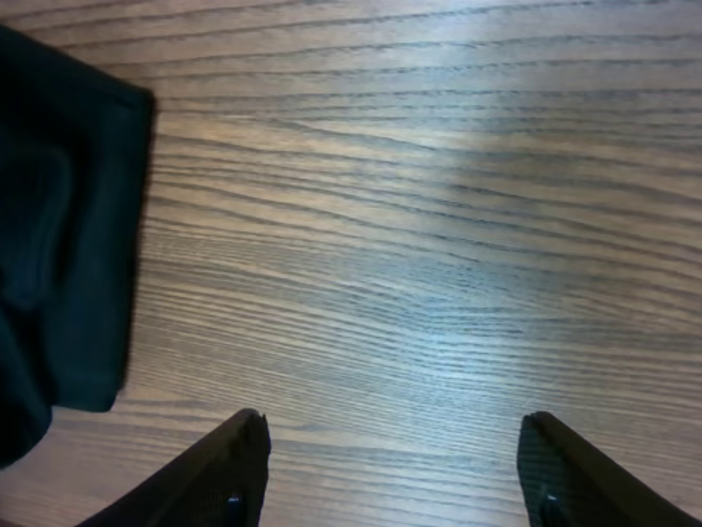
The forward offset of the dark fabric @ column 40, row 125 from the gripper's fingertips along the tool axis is 0.15 metres.
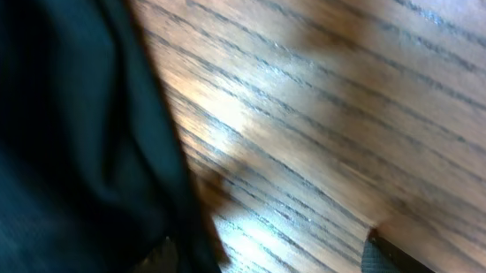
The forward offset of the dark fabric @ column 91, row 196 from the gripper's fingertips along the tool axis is 0.01 metres.
